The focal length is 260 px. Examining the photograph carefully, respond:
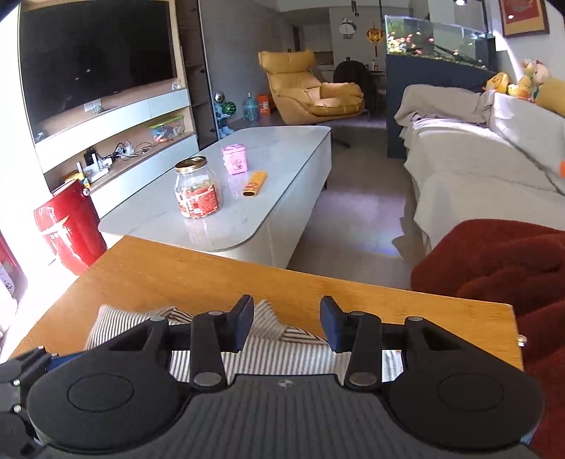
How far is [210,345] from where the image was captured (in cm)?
7.3

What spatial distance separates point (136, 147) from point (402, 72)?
244.2 cm

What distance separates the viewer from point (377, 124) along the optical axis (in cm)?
308.6

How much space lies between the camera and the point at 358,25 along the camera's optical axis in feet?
13.064

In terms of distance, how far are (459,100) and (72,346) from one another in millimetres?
2174

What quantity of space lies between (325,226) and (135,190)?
1675 millimetres

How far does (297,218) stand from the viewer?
0.927 meters

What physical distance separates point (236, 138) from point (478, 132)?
134.9 centimetres

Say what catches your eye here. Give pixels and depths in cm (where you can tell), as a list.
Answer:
- pink box (235, 160): 86.2 cm
- dark red blanket (501, 268): 31.4 cm
- jar (198, 194): 63.1 cm
- white coffee table (283, 166): 91.3 cm
- garment (268, 339)
- orange packet (255, 183): 77.3 cm

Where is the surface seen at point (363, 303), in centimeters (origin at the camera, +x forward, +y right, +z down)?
(25.4, 7.9, 6.4)

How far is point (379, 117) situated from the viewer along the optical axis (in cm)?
338.7

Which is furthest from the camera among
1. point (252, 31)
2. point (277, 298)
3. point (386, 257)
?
point (252, 31)

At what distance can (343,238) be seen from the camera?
3.979 ft

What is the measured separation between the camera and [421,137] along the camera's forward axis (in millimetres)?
1100

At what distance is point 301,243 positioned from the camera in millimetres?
1221

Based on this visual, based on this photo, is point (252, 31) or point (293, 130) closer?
point (293, 130)

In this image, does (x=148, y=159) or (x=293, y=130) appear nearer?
(x=293, y=130)

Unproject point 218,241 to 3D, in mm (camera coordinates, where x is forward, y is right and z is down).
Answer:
(577, -148, 2)
